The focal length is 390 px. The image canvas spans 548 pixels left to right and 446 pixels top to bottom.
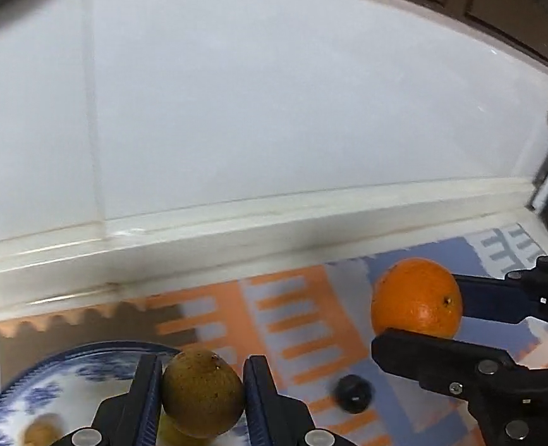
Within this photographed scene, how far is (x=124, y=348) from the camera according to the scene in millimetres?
253

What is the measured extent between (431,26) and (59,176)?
0.344 m

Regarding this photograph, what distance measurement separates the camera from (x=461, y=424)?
26.6 centimetres

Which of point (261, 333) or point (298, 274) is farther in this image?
point (298, 274)

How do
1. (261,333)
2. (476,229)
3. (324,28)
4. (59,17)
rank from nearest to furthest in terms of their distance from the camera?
(59,17)
(324,28)
(261,333)
(476,229)

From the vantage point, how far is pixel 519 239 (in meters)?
0.520

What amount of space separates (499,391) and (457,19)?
1.536 feet

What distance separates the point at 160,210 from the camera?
0.306m

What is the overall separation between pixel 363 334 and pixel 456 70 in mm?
285

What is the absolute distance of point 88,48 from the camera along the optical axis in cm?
20.3

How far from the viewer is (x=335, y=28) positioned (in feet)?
0.896

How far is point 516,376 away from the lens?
86mm

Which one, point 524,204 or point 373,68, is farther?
point 524,204

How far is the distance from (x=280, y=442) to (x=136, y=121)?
0.763ft

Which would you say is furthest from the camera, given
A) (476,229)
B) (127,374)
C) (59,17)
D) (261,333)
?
(476,229)

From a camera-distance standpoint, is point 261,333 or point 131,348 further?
point 261,333

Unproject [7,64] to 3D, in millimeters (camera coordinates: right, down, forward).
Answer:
(-154, -103, 180)

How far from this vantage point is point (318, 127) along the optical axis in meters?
0.328

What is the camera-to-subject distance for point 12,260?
0.253 metres

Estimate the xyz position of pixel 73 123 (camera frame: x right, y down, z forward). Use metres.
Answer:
(-0.129, -0.070, 0.227)

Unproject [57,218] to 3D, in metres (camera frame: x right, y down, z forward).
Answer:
(-0.163, -0.006, 0.262)

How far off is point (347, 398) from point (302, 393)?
1.36 inches

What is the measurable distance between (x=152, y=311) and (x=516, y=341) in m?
0.378
